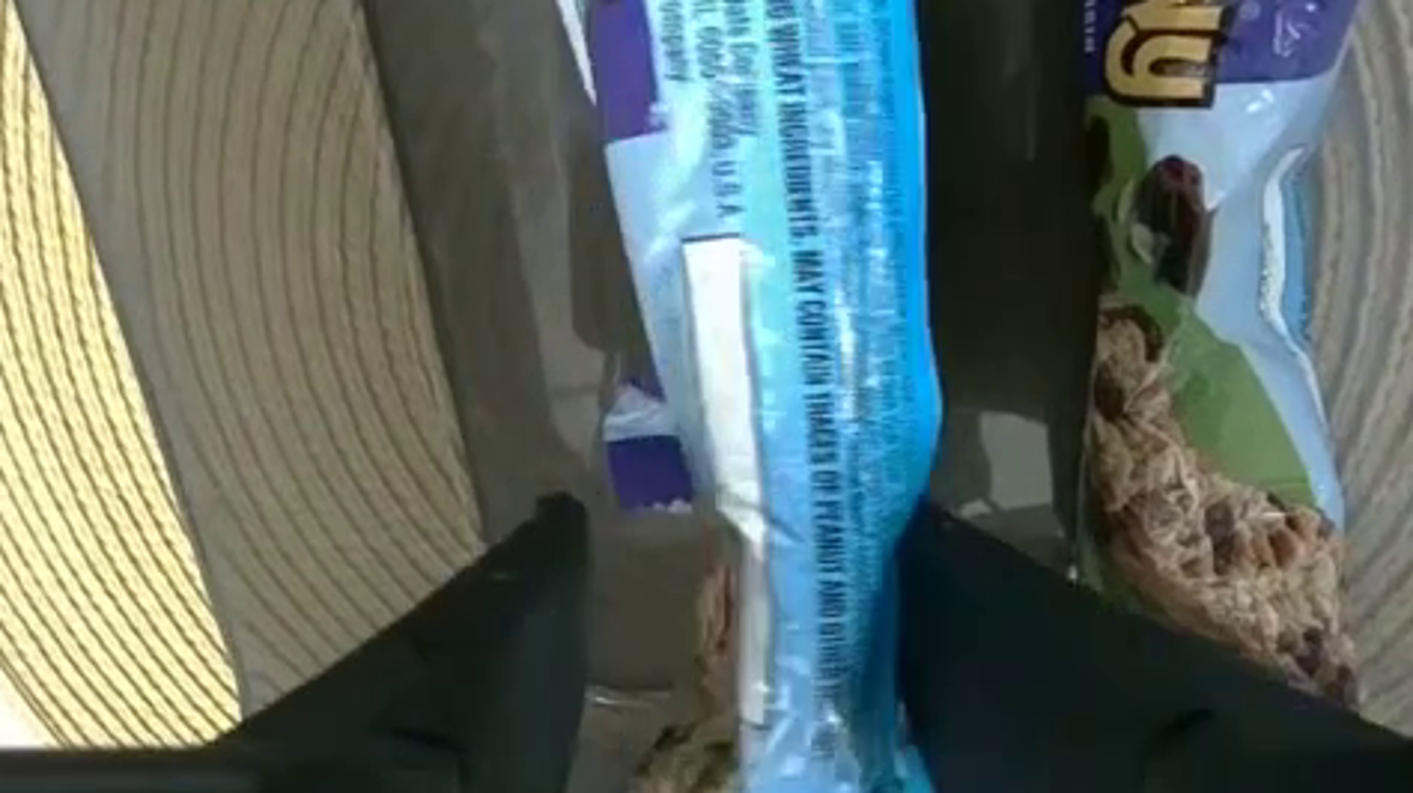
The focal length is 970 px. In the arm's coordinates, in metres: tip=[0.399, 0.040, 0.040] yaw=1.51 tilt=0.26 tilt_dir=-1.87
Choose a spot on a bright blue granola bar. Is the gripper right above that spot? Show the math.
Bright blue granola bar: pixel (773, 299)
Where the gripper would land: (754, 544)
Gap right in the image: about 0.003 m
Gap up in the image: about 0.031 m
Image right, in the arm's axes = (cos(yaw), sin(yaw)) = (cos(1.51), sin(1.51)) = (0.061, 0.998)
Image up, in the arm's axes = (-sin(yaw), cos(yaw)) = (-0.998, 0.061)
Move = gap right * image right + gap up * image up = 0.003 * (0.061, 0.998) + 0.031 * (-0.998, 0.061) = (-0.031, 0.005) m
New position = tip + move = (0.399, 0.040) + (-0.031, 0.005) = (0.368, 0.045) m
Length of the move = sqrt((-0.031)^2 + 0.005^2) = 0.031 m
Lined up (within 0.02 m)? 0.031 >= 0.02, so no
